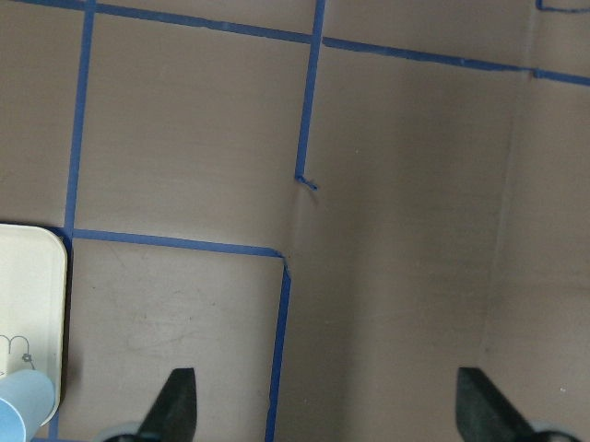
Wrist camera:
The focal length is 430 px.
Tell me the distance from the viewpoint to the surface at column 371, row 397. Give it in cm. about 49.8 centimeters
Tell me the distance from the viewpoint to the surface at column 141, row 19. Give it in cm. about 45.3 centimeters
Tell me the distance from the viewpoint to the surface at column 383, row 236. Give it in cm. about 48.7 centimeters
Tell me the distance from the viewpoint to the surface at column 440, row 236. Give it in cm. about 49.2 centimeters
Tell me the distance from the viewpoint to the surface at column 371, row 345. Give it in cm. about 49.4 centimeters
